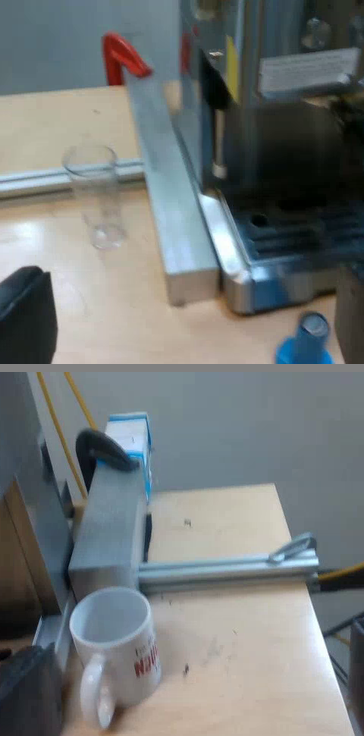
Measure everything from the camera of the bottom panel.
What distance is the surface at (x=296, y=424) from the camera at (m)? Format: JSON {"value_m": 1.318}
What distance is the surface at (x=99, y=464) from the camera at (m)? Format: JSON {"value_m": 0.750}
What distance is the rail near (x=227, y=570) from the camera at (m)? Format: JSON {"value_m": 0.612}
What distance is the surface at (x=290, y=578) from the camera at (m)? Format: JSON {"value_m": 0.621}
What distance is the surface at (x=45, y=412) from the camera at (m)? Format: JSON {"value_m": 1.199}
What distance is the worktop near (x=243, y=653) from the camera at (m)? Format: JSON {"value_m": 0.534}
